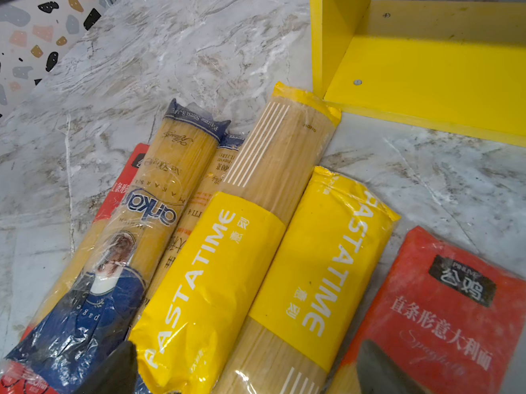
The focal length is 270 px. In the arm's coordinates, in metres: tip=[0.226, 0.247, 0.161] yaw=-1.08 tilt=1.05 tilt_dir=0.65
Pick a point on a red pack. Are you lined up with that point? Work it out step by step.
Red pack: at (446, 315)
Going straight down, the gripper lands at: (287, 368)
Offset right in the picture ≈ 0.110 m
Offset up in the picture ≈ 0.027 m
Picture right, in the arm's axes = (cos(yaw), sin(yaw)) = (cos(-1.08), sin(-1.08)) = (0.471, -0.882)
Picture up, in the arm's axes = (-sin(yaw), cos(yaw)) = (0.882, 0.471)
Move = offset right × picture right + offset up × picture up = 0.110 × (0.471, -0.882) + 0.027 × (0.882, 0.471) = (0.076, -0.084) m
New position = tip + move = (0.226, 0.247) + (0.076, -0.084) = (0.302, 0.163) m
Length of the move = √(0.076² + (-0.084)²) = 0.113 m
Lined up (within 0.02 m)? 0.113 ≥ 0.02, so no
